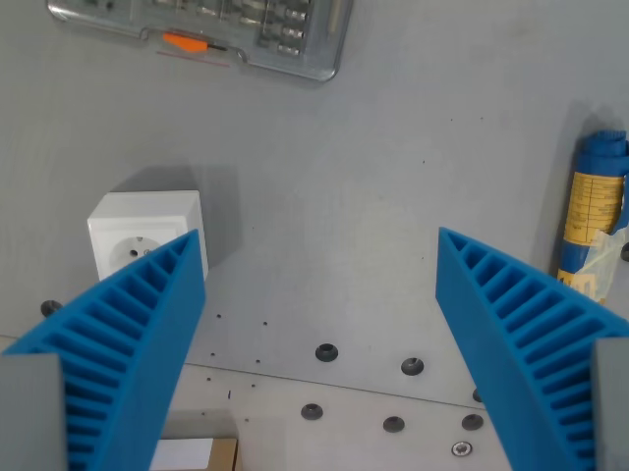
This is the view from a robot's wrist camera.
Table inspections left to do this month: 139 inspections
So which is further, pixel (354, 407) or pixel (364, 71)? pixel (354, 407)
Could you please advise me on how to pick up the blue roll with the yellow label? Please grip it gently around its middle, keeping the loose end from unrolling.
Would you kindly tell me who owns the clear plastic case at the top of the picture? I'm sorry, but the photo can't tell me who owns that case.
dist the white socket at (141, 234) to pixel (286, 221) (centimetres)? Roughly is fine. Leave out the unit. 10
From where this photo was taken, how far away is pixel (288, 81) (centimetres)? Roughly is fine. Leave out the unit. 38
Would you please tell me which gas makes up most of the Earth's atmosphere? Nitrogen
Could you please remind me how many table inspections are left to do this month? 139 inspections
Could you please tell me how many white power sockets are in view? Just one
